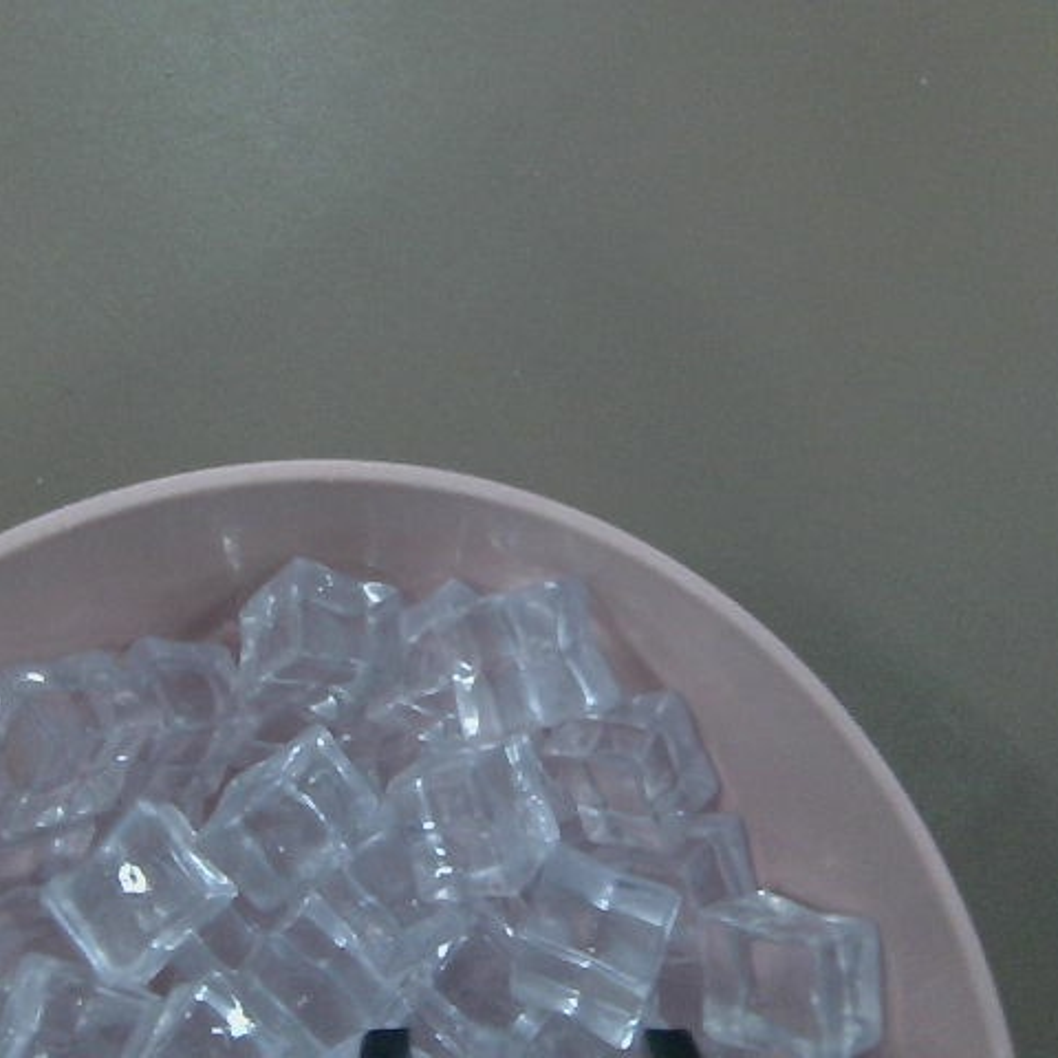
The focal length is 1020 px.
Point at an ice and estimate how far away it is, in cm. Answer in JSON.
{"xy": [792, 970], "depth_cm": 17.3}
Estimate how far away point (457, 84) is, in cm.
30.2
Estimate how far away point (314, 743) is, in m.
0.183
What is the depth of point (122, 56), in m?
0.281
